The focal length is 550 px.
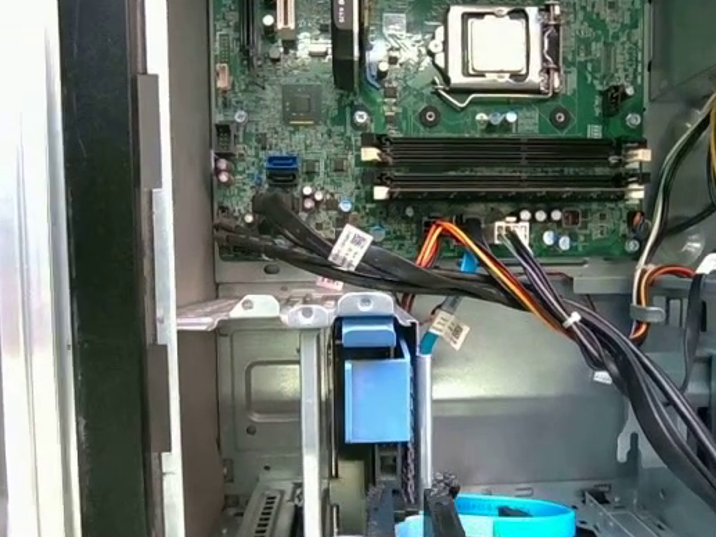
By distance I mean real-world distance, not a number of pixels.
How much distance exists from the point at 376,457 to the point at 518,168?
19.5 centimetres

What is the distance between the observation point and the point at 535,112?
0.312m

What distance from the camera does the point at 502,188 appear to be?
0.984 ft

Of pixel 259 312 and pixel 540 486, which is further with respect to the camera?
pixel 540 486

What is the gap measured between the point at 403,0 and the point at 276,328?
20.0 centimetres

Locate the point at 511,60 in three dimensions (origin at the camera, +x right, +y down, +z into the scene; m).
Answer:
(0.086, -0.116, 0.308)

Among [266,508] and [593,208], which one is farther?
[593,208]

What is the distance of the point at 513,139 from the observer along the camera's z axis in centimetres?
30.7

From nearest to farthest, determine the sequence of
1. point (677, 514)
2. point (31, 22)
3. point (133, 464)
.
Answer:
1. point (133, 464)
2. point (677, 514)
3. point (31, 22)

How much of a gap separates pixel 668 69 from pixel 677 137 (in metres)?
0.041

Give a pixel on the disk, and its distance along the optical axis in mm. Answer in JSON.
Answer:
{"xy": [374, 393], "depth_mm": 171}

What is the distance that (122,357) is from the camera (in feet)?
0.497

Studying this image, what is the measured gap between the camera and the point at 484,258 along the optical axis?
266 mm

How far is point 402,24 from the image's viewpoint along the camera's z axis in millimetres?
311

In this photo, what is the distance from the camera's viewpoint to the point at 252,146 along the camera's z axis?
308 millimetres

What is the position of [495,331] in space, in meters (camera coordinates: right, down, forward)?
(0.084, 0.039, 0.332)

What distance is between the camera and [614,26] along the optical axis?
1.031 ft

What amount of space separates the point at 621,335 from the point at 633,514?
0.132 meters
